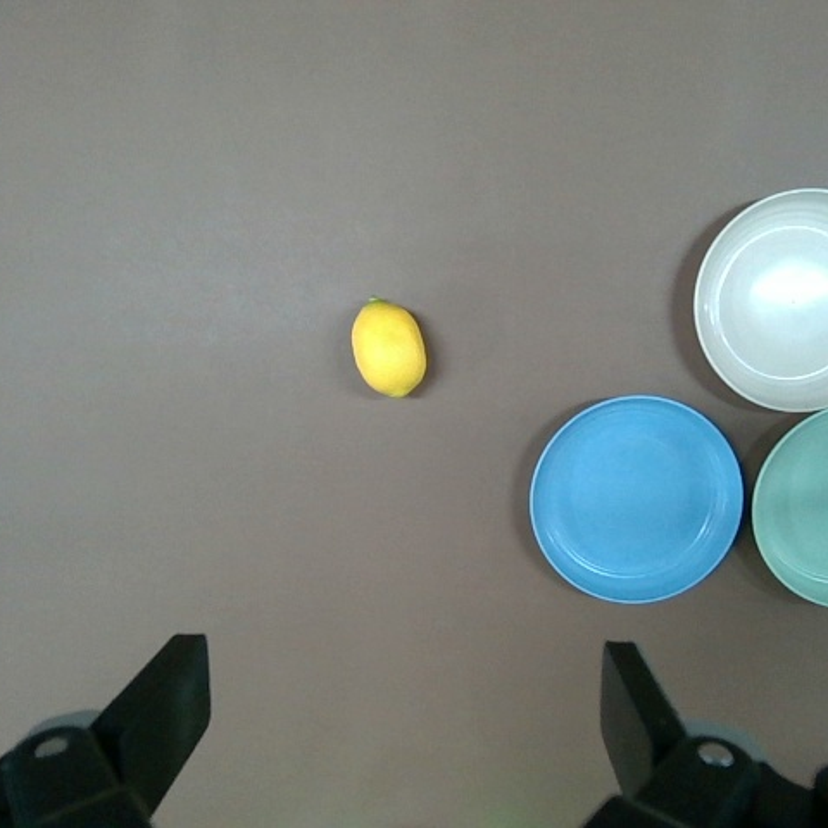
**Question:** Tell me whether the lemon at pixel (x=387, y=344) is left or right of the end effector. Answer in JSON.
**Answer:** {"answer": "left"}

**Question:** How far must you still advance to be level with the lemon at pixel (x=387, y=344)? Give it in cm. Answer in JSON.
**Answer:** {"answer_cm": 41.9}

